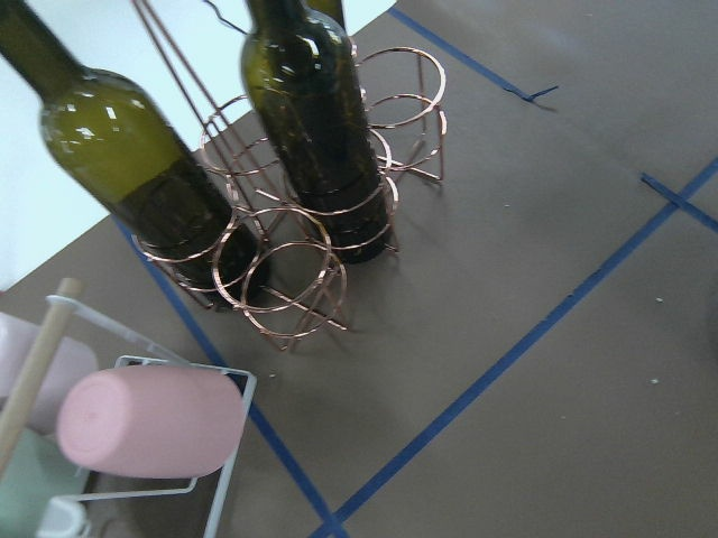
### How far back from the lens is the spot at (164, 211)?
36.7 centimeters.

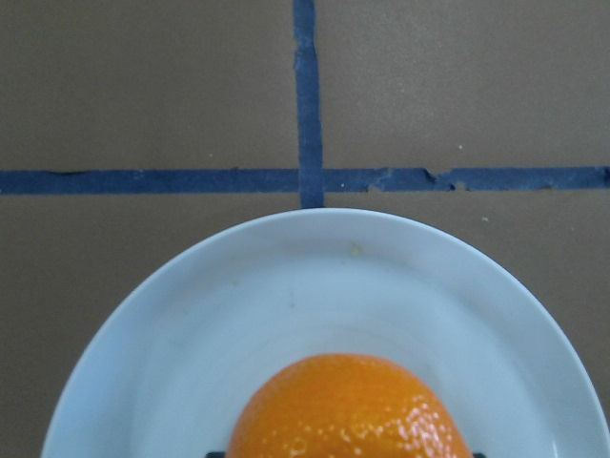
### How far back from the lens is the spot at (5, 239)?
16.6 centimeters.

